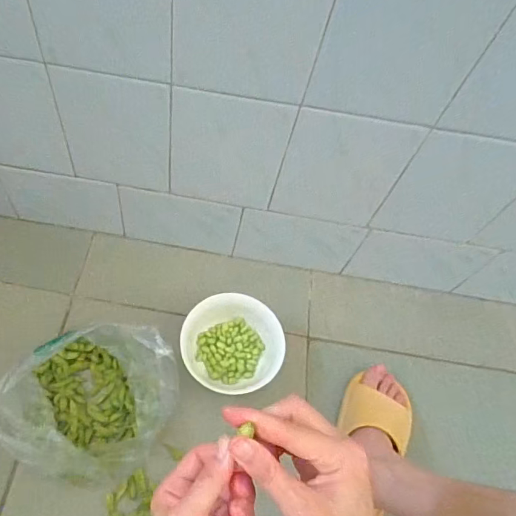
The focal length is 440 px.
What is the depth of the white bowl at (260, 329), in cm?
67.6
